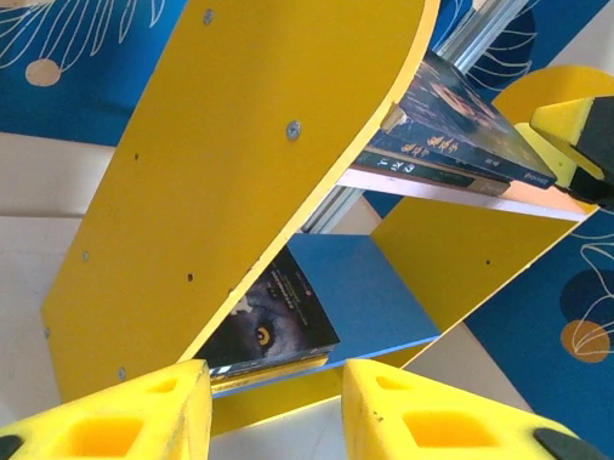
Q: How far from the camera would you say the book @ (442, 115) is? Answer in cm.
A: 28.8 cm
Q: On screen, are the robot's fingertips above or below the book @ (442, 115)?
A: below
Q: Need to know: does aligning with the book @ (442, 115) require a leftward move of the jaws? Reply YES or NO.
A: NO
